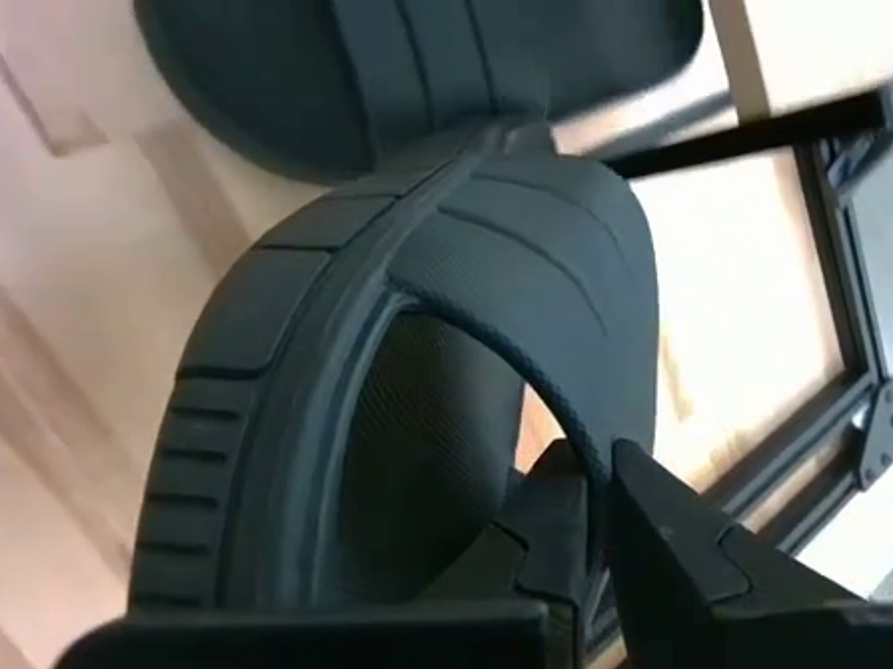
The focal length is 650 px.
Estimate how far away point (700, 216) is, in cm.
37.0
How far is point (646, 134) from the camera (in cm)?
33.7
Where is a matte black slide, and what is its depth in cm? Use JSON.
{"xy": [454, 282], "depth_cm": 10.4}
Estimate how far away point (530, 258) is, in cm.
11.5
